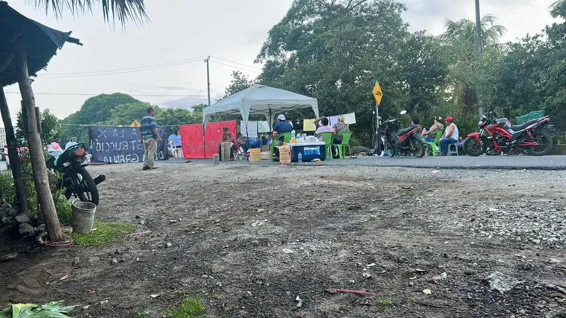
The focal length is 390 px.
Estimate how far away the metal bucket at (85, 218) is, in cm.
407.4
